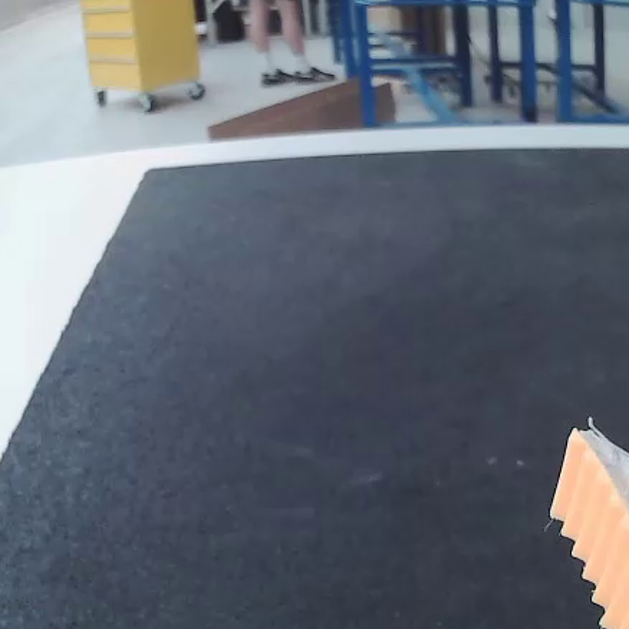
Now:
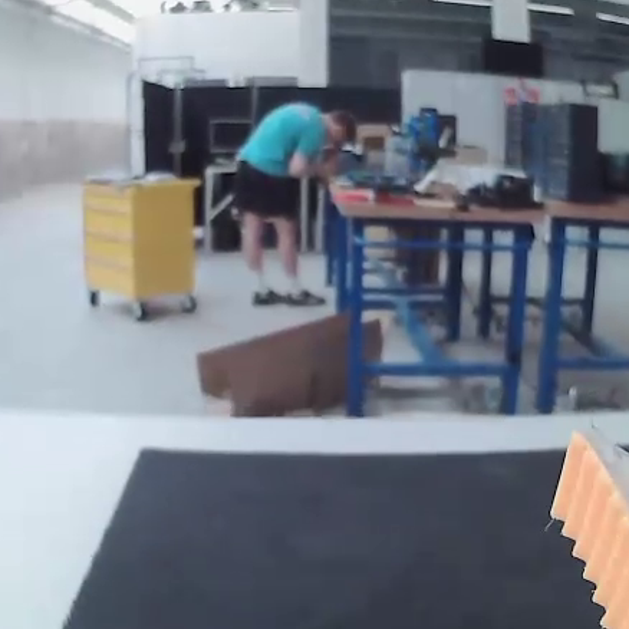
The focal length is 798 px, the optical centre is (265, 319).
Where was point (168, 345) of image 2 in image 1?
[180, 130]
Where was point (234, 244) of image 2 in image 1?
[238, 34]
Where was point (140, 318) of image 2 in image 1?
[149, 110]
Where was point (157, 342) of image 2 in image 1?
[168, 129]
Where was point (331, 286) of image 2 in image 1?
[339, 63]
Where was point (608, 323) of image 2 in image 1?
[621, 89]
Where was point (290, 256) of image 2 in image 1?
[296, 35]
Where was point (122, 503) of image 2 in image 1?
[127, 216]
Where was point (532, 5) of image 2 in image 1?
out of view
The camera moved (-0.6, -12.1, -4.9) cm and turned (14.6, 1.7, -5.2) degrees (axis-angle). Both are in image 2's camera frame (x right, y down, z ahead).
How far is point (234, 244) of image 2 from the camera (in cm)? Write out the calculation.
Same point in image 1: (238, 34)
Lens distortion: too large to triangulate
Estimated depth ≈ 714.8 cm
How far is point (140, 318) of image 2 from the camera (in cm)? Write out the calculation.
Same point in image 1: (149, 110)
Lens distortion: too large to triangulate
Estimated depth ≈ 481.6 cm
